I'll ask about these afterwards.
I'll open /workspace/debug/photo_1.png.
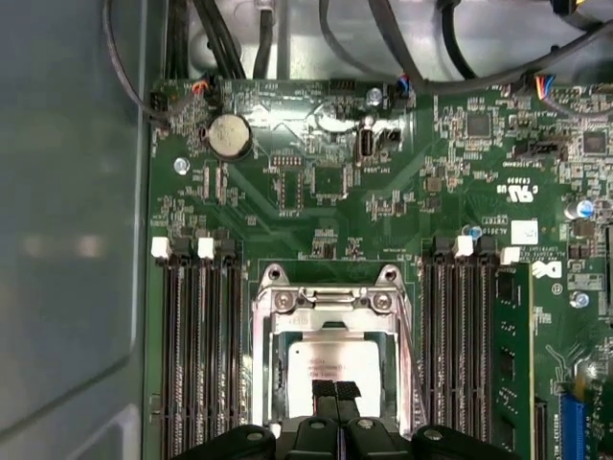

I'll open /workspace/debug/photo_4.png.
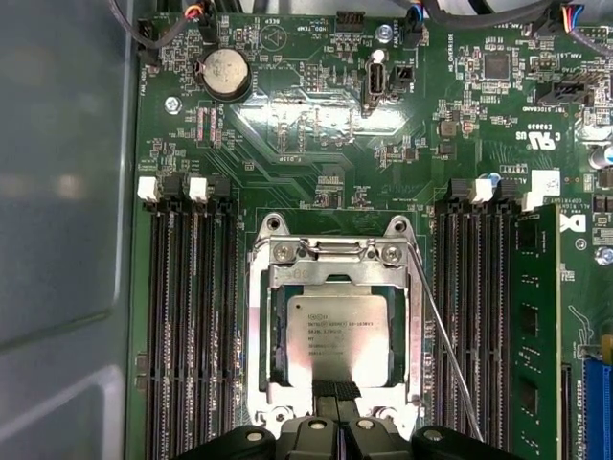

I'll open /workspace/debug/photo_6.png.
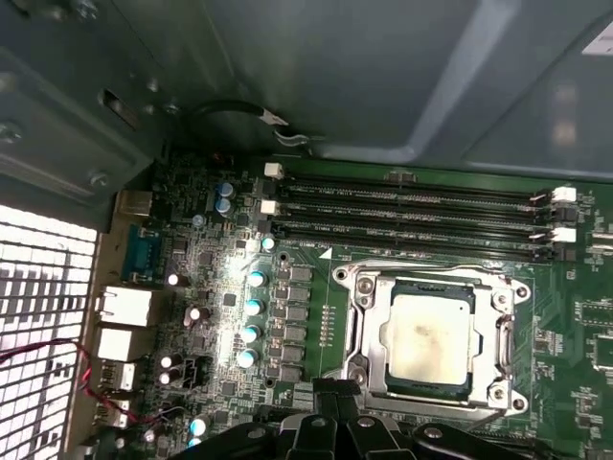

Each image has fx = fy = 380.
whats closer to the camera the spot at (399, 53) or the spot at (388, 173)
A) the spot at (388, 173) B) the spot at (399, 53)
B)
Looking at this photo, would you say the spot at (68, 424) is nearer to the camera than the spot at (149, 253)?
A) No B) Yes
B)
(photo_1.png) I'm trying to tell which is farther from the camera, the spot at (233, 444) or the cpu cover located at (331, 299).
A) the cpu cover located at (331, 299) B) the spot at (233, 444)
A)
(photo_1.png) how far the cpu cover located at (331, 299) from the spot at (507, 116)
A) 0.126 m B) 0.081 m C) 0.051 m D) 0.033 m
A)
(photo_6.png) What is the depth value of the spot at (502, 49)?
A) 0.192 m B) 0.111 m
B)
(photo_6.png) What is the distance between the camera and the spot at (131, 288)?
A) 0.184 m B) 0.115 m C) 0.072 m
A)
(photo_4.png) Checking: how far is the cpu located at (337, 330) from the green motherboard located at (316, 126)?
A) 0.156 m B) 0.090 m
B)
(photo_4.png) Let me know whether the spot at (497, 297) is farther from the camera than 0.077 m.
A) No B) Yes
B)
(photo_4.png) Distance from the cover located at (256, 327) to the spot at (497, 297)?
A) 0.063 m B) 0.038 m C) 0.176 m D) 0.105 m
D)
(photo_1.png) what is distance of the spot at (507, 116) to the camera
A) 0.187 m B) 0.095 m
A)
